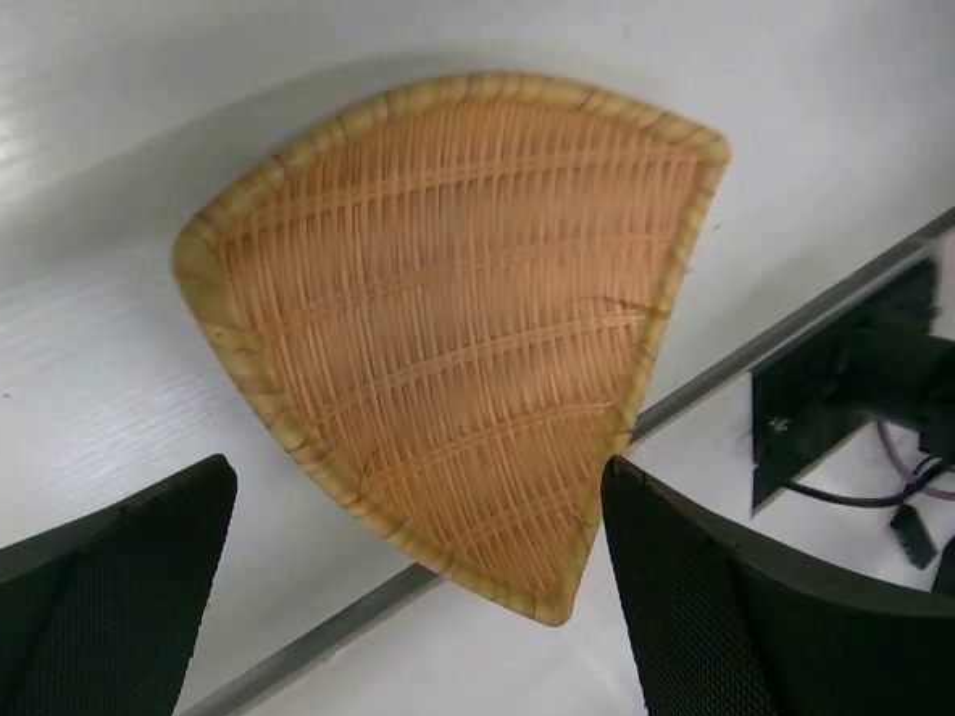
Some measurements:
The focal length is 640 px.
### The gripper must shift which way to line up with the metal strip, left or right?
Left.

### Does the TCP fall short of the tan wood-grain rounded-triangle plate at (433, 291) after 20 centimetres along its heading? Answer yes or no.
No.

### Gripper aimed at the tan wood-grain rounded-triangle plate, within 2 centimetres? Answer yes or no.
No.

